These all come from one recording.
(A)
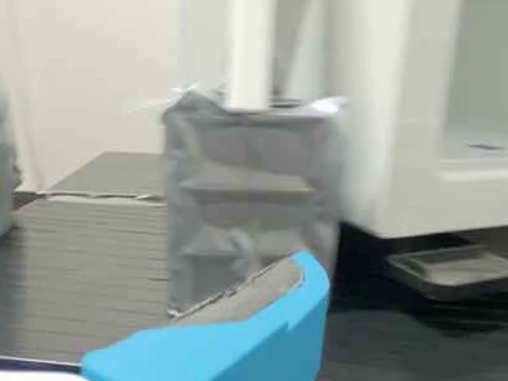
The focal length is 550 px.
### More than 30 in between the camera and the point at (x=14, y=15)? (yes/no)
Yes.

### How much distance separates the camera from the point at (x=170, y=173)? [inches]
Around 11.2 in.

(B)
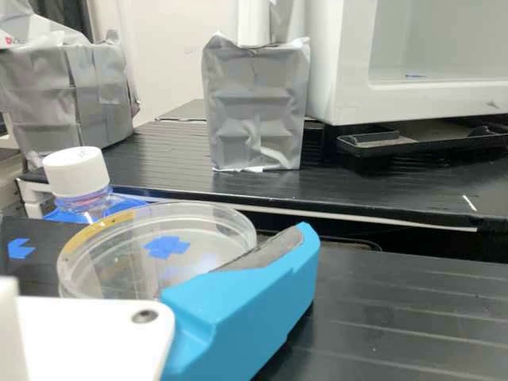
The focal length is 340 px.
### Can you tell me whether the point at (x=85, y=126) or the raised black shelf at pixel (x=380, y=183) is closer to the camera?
It's the raised black shelf at pixel (x=380, y=183).

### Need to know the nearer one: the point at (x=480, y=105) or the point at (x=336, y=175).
The nearer one is the point at (x=336, y=175).

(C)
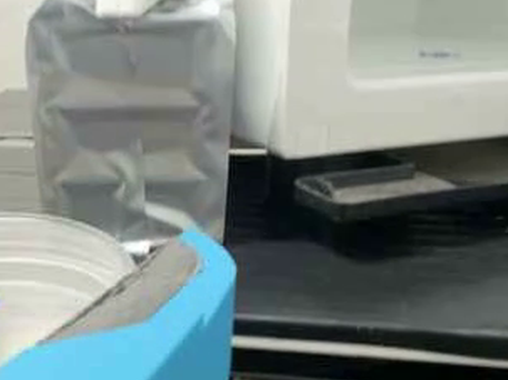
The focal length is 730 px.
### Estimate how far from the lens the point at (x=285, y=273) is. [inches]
I'd say 13.2 in.

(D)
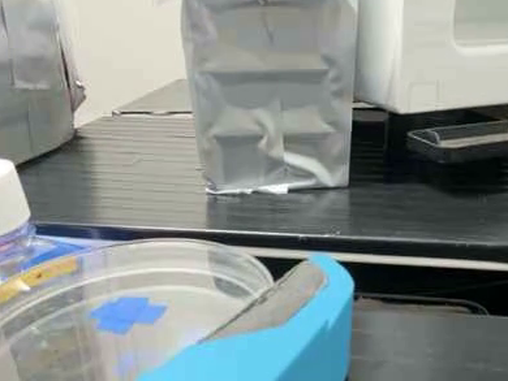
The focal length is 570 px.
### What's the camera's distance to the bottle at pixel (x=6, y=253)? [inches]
Approximately 10.5 in.

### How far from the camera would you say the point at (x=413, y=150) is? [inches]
Roughly 12.8 in.

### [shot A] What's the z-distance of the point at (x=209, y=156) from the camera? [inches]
Maybe 11.2 in.

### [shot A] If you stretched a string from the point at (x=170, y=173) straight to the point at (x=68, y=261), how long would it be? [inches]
Somewhere around 5.5 in.

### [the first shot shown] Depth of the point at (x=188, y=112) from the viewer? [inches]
It's 10.9 in away.

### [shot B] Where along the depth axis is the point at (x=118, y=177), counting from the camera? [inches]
Roughly 13.4 in from the viewpoint.

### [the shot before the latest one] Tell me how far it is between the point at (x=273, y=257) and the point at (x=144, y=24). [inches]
My estimate is 5.0 in.

